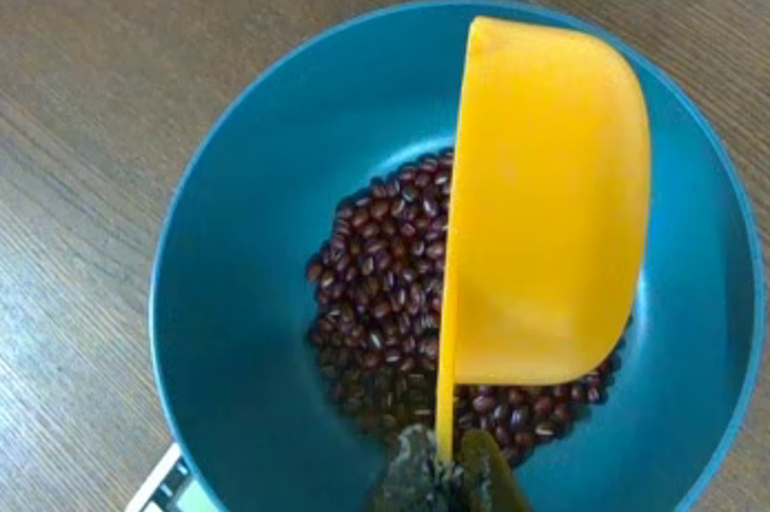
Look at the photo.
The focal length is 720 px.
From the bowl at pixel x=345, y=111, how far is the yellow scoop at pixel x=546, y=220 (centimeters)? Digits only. 15.7
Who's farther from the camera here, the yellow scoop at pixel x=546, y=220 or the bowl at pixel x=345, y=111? bowl
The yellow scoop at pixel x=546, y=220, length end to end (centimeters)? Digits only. 5.4
